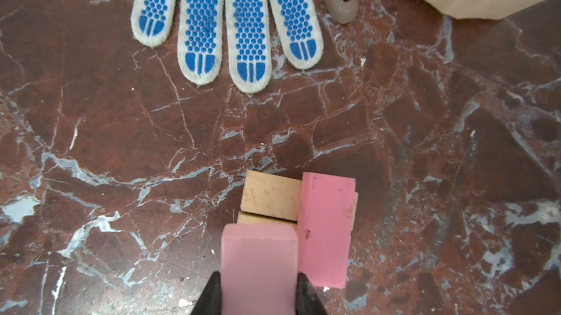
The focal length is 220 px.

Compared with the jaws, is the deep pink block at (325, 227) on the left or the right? Right
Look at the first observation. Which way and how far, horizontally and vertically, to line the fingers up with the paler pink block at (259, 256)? Right: 0.1 inches, up: 0.8 inches
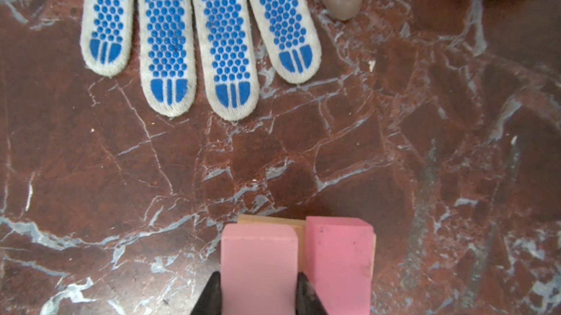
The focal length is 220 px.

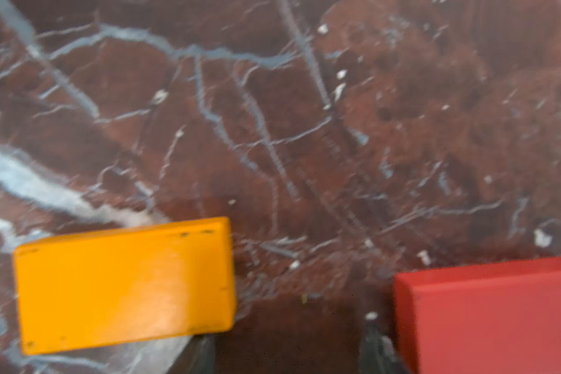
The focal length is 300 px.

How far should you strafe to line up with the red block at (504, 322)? Right: 2.6 inches
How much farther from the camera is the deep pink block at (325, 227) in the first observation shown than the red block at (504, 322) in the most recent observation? 1.5 inches
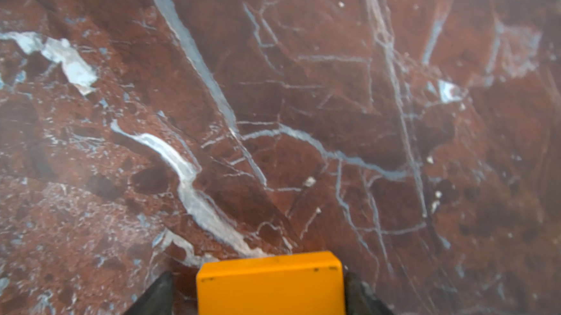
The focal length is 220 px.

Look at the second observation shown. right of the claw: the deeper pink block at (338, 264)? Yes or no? Yes
